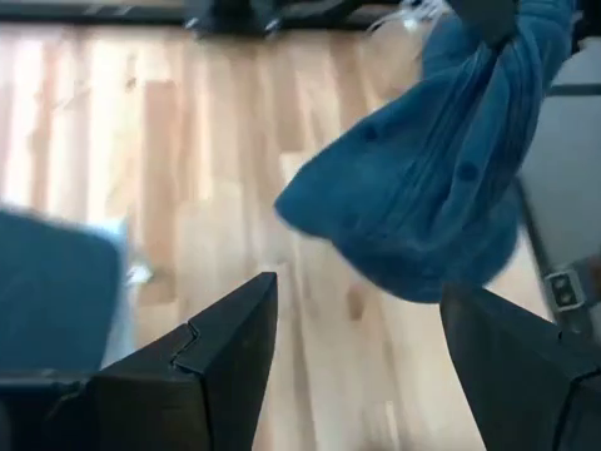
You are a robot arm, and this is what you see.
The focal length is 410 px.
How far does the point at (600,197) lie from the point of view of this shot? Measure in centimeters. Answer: That's 159.8 centimeters.
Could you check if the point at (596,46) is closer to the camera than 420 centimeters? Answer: Yes.
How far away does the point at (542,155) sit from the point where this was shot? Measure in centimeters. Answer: Looks like 163.2 centimeters.
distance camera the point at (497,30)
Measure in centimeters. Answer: Estimated at 16.3 centimeters.
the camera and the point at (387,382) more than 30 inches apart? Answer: No.
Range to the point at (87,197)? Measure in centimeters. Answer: It's about 46.9 centimeters away.
